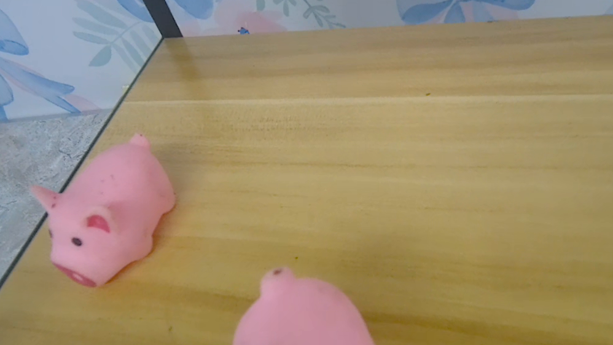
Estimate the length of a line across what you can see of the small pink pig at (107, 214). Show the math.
True span ~ 3.3 cm
Edge pixels: (84, 169), (131, 261)
Span in the image = sqrt((131 - 84)**2 + (261 - 169)**2) = 103 px
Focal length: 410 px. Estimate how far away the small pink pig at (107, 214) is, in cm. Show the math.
Depth = focal length * true span / span in the image = 410 * 3.3 / 103 = 13.1 cm
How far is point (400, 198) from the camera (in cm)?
14.7
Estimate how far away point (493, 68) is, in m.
0.179
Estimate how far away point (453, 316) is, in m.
0.120
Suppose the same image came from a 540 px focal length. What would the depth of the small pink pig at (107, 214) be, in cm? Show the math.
Depth = focal length * true span / span in the image = 540 * 3.3 / 103 = 17.3 cm
